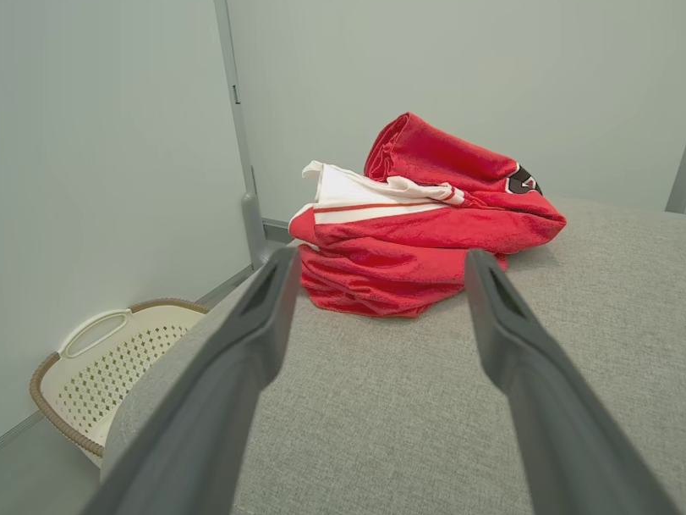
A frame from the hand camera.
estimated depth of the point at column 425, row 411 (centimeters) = 26.3
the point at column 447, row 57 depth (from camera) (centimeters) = 78.3
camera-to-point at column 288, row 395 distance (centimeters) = 28.6
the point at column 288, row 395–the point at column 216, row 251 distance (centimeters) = 64.7
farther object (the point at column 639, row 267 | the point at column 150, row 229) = point at column 150, row 229
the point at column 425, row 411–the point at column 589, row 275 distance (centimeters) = 20.5
